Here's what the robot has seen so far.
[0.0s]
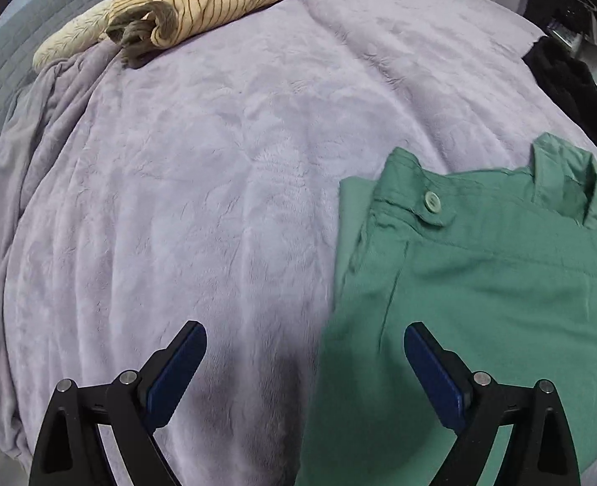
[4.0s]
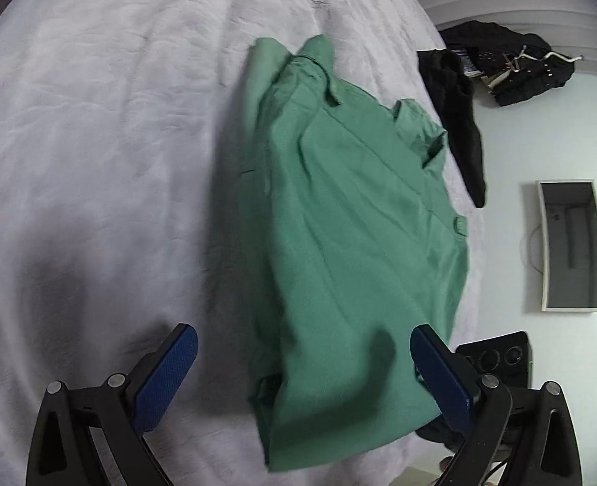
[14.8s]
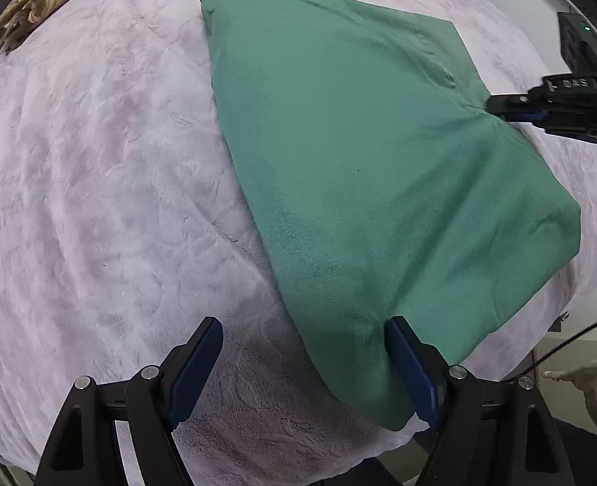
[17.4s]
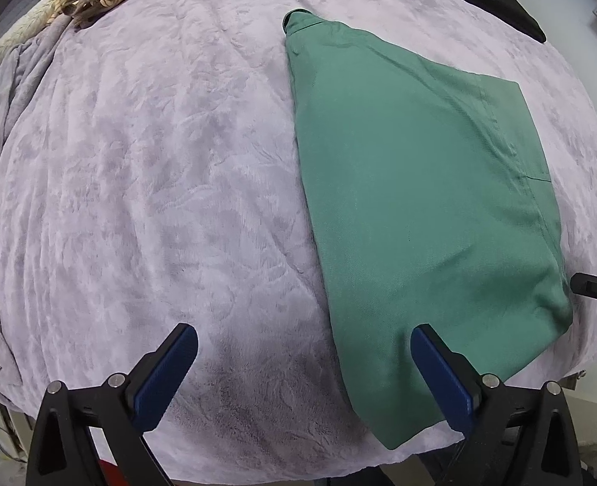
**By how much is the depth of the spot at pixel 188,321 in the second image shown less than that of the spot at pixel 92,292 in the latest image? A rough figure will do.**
3 cm

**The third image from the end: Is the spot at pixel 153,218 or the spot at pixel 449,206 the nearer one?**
the spot at pixel 153,218

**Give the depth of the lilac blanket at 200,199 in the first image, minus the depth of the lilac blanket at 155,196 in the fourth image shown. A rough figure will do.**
3 cm

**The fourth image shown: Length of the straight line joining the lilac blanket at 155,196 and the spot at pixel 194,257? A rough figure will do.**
approximately 6 cm

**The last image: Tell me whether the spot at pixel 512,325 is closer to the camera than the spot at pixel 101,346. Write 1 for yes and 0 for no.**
1

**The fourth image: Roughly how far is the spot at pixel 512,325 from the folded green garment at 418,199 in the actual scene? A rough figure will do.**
approximately 11 cm

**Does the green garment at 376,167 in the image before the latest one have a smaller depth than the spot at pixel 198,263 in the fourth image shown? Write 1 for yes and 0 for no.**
1

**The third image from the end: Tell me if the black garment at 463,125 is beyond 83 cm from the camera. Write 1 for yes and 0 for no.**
0

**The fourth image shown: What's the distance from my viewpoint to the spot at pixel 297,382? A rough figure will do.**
approximately 15 cm

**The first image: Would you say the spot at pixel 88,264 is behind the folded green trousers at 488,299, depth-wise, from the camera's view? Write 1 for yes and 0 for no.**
1

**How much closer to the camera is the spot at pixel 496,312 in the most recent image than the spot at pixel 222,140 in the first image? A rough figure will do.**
11 cm

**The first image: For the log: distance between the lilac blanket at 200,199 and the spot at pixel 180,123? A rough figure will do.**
approximately 12 cm

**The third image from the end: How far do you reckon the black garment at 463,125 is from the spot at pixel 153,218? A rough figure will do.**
approximately 62 cm

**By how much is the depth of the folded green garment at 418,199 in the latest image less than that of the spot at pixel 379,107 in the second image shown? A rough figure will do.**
11 cm

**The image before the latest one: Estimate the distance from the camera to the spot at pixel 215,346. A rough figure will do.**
approximately 10 cm

